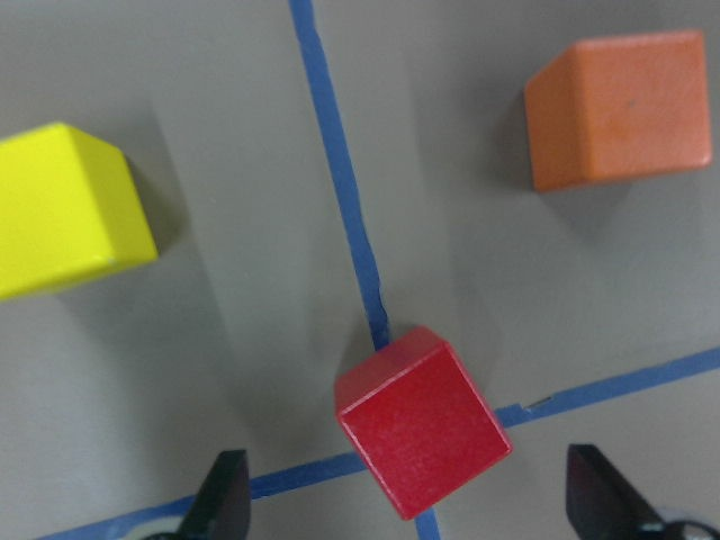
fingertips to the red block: 5.1cm
